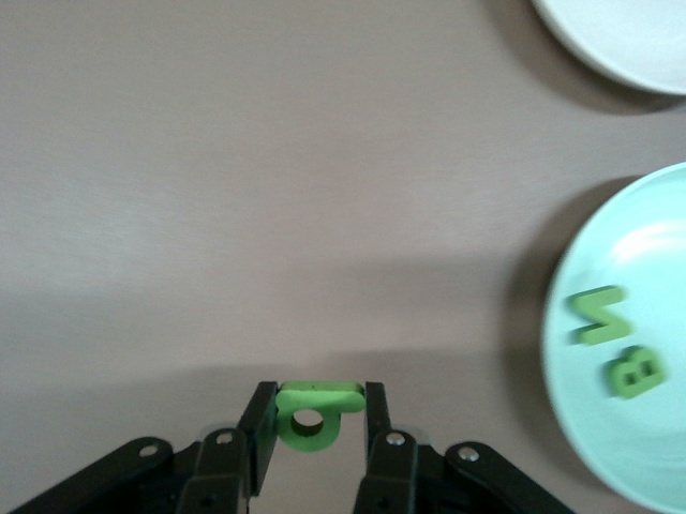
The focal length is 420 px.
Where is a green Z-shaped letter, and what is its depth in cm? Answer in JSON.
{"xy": [590, 304], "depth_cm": 23.8}
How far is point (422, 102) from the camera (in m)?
0.238
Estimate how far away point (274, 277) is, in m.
0.231
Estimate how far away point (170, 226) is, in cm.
22.5
